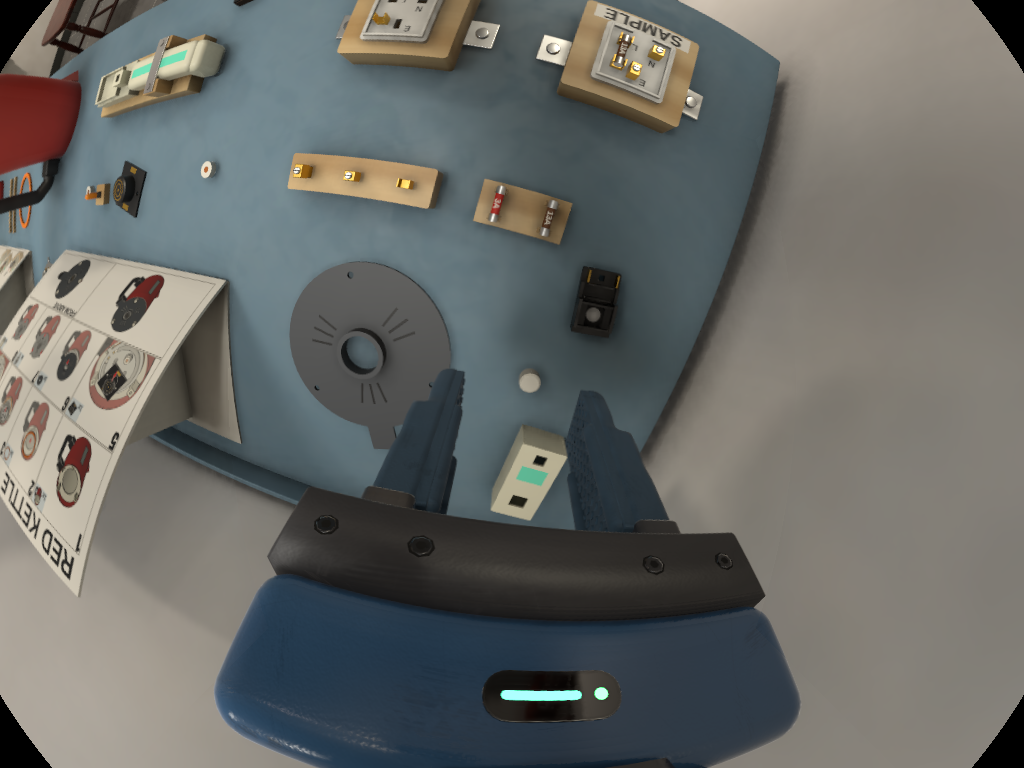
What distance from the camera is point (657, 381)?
11.65 inches

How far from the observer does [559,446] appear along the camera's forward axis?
0.304 m

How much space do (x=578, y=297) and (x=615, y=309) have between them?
0.029 m

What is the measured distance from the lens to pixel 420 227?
0.795 ft

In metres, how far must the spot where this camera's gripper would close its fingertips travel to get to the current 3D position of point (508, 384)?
0.146

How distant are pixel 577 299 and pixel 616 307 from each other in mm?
30

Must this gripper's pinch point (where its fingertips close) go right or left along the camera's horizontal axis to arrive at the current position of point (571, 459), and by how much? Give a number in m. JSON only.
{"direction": "right", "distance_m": 0.021}

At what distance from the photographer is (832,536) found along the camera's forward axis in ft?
0.393

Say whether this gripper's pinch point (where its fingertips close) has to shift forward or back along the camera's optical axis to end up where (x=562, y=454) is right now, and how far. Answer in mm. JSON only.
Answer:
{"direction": "forward", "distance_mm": 142}

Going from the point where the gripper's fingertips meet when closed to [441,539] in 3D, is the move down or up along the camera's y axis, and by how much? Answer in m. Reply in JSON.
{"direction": "down", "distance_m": 0.017}

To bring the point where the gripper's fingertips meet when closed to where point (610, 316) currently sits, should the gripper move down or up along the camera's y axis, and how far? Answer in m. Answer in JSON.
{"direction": "up", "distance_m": 0.061}

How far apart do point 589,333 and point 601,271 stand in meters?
0.048

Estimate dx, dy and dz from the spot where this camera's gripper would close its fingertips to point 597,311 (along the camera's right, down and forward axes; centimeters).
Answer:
(6.2, -6.6, 11.2)

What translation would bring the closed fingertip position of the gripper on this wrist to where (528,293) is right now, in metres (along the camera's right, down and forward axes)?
(0.010, -0.078, 0.112)

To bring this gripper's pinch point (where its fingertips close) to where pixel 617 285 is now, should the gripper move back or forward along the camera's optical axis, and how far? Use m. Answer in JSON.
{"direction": "forward", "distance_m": 0.096}

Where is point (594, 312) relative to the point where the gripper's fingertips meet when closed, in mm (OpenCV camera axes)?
(60, -65, 112)

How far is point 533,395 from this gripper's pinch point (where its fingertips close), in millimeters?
151

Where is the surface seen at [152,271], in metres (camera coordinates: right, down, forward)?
(-0.377, -0.118, 0.230)

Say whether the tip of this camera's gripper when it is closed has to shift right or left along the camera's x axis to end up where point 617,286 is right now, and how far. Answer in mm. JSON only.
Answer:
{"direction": "right", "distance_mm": 75}

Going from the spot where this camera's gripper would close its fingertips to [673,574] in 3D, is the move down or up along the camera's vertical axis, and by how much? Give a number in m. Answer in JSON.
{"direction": "down", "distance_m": 0.026}
